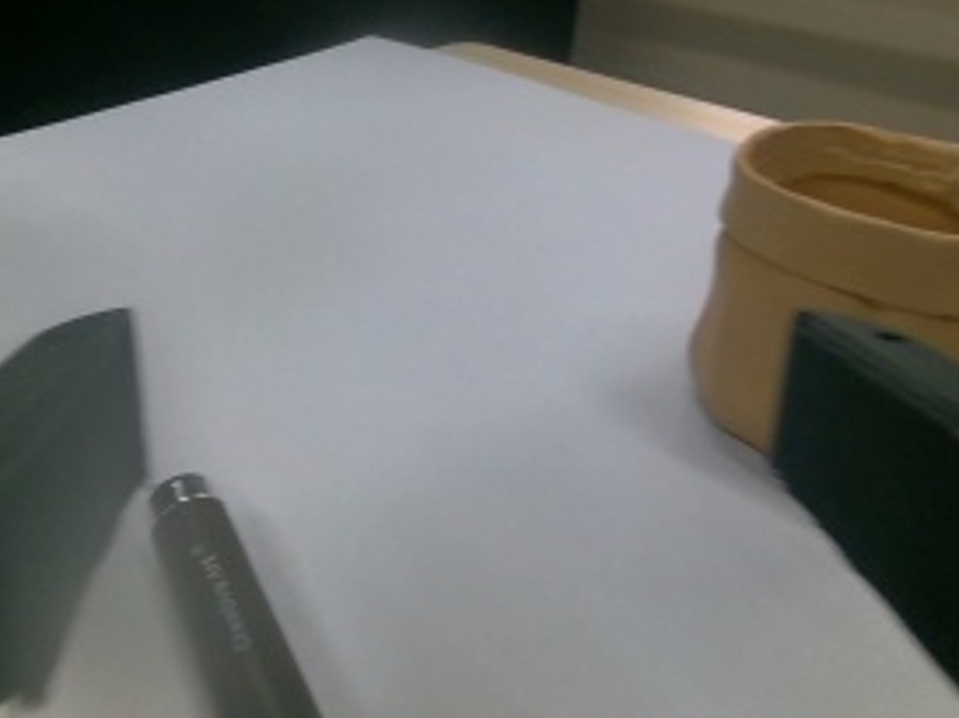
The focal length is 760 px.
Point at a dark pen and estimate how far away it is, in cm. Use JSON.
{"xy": [225, 597], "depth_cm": 16.4}
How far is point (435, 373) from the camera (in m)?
0.250
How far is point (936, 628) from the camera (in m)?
0.070
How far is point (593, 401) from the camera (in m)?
0.235
